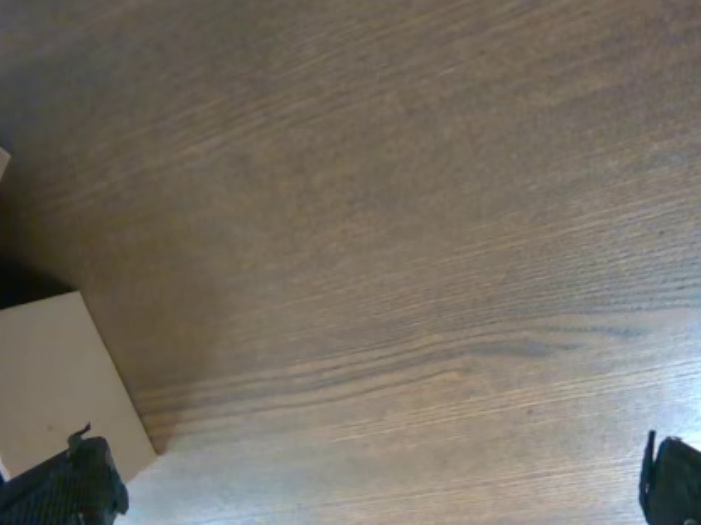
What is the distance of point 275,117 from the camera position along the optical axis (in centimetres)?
33.4

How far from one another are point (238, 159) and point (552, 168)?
189 mm

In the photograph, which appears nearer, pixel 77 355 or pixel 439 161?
pixel 439 161

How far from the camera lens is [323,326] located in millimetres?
347

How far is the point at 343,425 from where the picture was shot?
1.162 ft

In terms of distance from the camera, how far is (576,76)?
11.10 inches

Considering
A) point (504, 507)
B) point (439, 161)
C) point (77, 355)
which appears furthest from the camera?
point (77, 355)

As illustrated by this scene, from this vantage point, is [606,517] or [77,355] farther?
[77,355]

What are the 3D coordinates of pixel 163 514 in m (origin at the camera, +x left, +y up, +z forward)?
(0.139, -0.187, 0.409)

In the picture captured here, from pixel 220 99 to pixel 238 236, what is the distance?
8.6 cm

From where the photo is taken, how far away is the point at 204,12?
1.103 feet

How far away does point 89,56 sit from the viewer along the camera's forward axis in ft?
1.19

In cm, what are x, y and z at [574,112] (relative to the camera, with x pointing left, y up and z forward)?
(-12.1, 8.1, 28.5)

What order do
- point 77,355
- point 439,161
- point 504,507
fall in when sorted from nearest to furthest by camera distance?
point 439,161 < point 504,507 < point 77,355

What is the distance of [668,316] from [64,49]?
409 mm

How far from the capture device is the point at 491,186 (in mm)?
304

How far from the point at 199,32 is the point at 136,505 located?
340mm

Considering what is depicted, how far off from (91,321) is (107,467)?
1.058 ft

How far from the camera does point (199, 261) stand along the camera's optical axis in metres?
0.36

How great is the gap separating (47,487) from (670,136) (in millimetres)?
303

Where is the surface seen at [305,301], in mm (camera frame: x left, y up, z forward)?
(28, -25, 348)

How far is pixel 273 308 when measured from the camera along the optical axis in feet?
1.17
